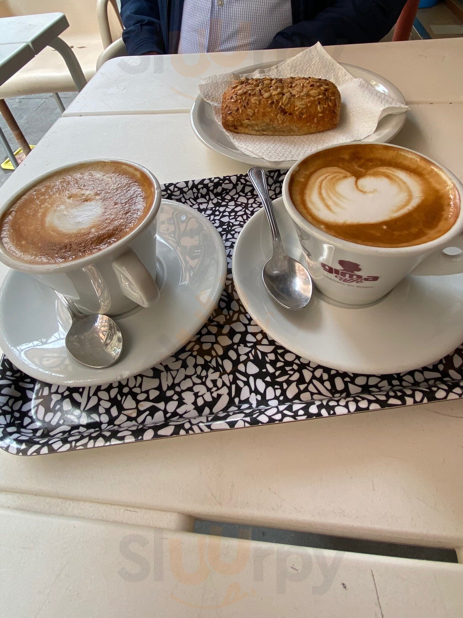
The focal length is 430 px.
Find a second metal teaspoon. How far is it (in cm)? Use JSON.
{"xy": [279, 262], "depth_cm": 26.3}
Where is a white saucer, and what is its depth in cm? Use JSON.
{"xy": [229, 148], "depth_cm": 37.9}
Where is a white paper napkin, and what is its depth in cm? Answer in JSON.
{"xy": [299, 146], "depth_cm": 37.3}
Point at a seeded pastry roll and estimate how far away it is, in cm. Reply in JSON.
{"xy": [281, 106], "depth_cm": 37.8}
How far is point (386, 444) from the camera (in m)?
0.216
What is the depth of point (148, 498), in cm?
21.0
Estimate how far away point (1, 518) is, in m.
0.208
